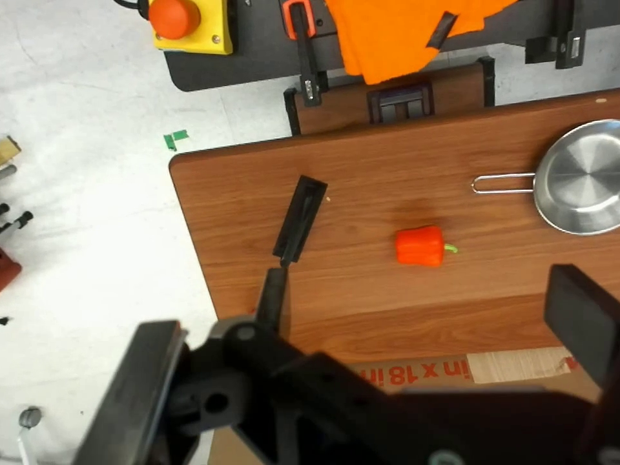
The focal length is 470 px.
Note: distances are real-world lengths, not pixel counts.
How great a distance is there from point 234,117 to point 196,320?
72.5 centimetres

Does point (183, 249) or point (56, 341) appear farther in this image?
point (56, 341)

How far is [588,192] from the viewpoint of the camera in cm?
53.4

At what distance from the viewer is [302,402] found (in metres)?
0.088

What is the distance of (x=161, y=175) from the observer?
1.404 meters

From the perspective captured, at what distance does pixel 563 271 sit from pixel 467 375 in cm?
58.4

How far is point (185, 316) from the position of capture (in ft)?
5.385

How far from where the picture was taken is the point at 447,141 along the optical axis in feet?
1.752

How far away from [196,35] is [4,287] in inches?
54.59

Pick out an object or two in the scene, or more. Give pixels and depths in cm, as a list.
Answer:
- table (348,304): 65.3 cm

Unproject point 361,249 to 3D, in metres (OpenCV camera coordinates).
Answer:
(0.067, 0.022, 0.611)

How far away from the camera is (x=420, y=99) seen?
3.788ft

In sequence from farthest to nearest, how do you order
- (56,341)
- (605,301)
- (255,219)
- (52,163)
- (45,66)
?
(56,341) → (52,163) → (45,66) → (255,219) → (605,301)

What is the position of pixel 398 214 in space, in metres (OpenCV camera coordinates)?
(0.109, -0.022, 0.582)

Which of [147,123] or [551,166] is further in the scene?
[147,123]

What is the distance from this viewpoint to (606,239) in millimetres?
564

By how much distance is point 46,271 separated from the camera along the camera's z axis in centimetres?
161.6
